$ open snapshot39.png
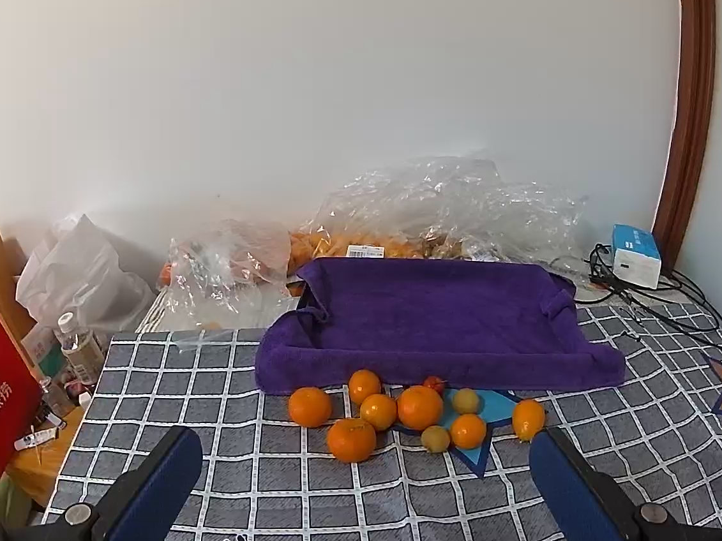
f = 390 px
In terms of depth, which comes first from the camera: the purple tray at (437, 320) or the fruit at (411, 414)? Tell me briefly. The closer one is the fruit.
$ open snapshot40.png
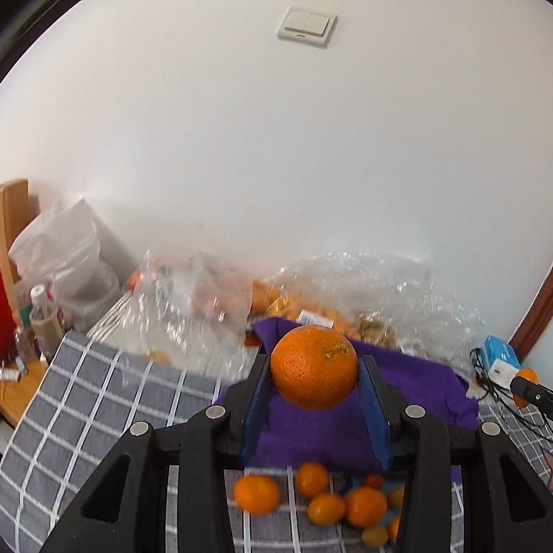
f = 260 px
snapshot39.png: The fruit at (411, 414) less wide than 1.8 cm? no
